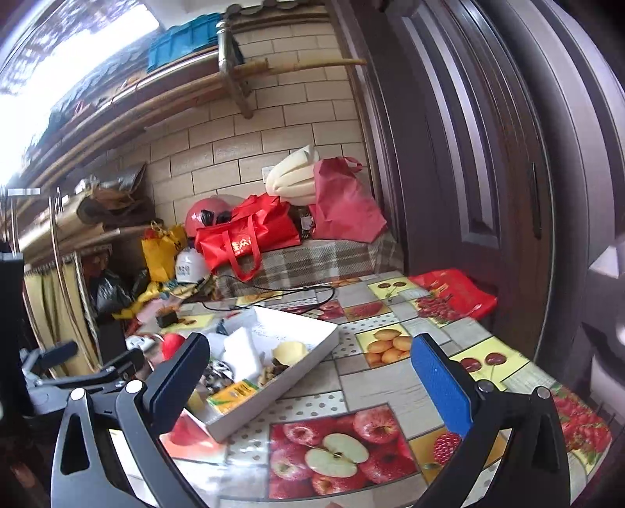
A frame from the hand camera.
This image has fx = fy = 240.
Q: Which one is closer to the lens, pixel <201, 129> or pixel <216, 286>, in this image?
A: Pixel <216, 286>
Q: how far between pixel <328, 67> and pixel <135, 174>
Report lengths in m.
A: 1.227m
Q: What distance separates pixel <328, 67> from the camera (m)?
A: 1.029m
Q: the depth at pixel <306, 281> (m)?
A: 0.904m
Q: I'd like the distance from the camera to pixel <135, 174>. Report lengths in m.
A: 0.991m
